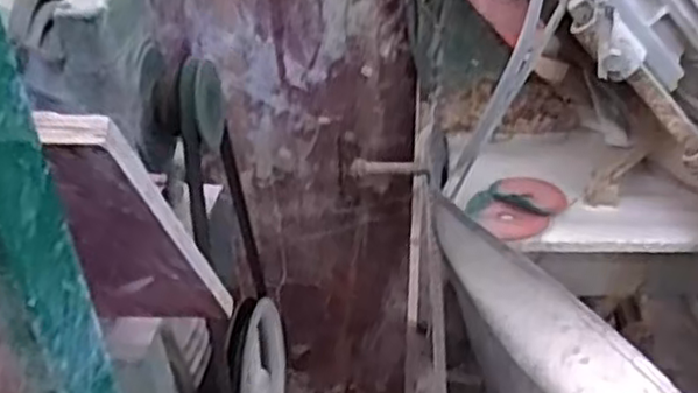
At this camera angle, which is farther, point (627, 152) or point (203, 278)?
point (627, 152)

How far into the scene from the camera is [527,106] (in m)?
1.037

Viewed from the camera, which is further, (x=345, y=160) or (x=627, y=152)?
(x=345, y=160)

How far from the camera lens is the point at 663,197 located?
0.913 m

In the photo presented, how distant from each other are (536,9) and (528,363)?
348mm

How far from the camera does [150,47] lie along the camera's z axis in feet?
2.299

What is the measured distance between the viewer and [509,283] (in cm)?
82.2

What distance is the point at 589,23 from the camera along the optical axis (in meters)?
0.751

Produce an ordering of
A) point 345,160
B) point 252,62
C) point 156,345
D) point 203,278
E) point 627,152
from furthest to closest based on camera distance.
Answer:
point 345,160, point 252,62, point 627,152, point 156,345, point 203,278

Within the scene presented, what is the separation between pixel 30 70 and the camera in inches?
25.60

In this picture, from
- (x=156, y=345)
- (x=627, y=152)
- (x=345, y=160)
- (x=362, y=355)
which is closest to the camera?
(x=156, y=345)

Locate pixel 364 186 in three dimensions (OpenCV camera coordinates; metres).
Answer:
(0.025, -0.014, 1.163)

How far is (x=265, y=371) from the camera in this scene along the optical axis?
35.40 inches

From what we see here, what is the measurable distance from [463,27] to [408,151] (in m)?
0.217

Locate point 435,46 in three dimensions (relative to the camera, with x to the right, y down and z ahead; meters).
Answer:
(0.104, -0.175, 0.971)

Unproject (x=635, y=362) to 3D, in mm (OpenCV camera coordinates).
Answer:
(273, 157, 735)

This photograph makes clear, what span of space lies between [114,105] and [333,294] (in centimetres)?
67.1

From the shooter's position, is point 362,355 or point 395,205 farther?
point 362,355

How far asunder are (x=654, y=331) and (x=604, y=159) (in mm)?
910

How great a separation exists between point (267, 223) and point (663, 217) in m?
0.532

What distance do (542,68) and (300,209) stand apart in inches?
15.03

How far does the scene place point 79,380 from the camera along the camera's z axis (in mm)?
448

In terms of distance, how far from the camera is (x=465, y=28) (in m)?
0.976
